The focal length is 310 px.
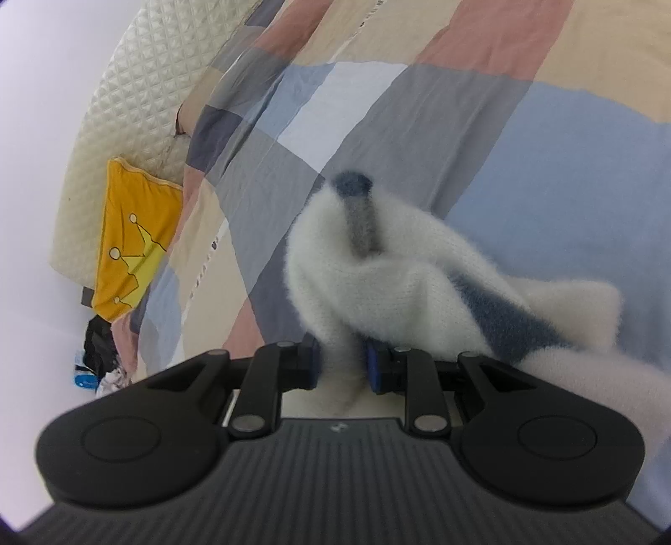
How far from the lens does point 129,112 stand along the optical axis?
76.6 centimetres

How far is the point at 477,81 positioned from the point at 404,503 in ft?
0.868

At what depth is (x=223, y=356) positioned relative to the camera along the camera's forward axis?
0.087m

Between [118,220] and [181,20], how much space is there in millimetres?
688

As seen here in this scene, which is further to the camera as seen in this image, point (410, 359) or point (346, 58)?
point (346, 58)

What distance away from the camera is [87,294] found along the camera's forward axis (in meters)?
1.122

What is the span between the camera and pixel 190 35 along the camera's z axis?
703mm

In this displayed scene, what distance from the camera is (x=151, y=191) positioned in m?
0.833

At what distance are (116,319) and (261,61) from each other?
92.8 centimetres

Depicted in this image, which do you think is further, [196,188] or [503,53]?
[196,188]

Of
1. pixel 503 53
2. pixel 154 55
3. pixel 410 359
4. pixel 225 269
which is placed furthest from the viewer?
pixel 154 55

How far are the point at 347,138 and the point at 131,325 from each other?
90.6 centimetres

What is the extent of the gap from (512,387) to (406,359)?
0.035 metres

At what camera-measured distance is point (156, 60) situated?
71.2cm

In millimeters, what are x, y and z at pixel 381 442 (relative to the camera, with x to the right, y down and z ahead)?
(8, 35, 51)

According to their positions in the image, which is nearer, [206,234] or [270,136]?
[270,136]

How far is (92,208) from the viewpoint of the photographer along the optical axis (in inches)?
33.99

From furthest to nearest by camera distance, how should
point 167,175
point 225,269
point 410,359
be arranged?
point 167,175
point 225,269
point 410,359

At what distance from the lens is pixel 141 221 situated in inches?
33.02

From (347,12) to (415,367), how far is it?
2.090ft

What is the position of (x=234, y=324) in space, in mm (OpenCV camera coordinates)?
(-131, 80, 360)

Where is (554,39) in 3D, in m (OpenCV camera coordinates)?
(0.165, -0.170, 0.150)

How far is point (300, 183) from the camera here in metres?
0.347
